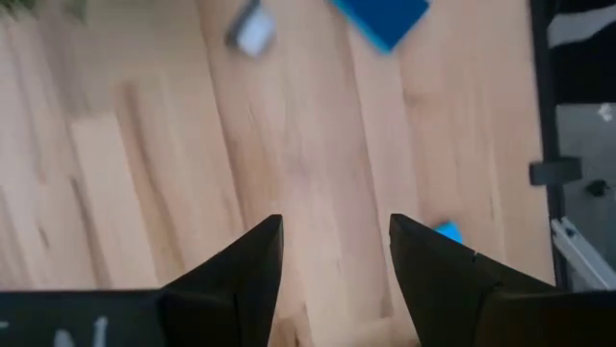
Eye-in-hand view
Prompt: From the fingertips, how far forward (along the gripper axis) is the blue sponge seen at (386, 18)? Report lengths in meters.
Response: 0.230 m

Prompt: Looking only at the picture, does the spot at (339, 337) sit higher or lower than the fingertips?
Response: lower

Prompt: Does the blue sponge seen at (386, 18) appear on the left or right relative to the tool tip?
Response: right

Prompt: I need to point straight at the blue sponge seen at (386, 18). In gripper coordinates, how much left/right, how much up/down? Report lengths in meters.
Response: 0.061 m to the right, 0.095 m up

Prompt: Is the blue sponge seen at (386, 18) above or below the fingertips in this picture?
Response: above

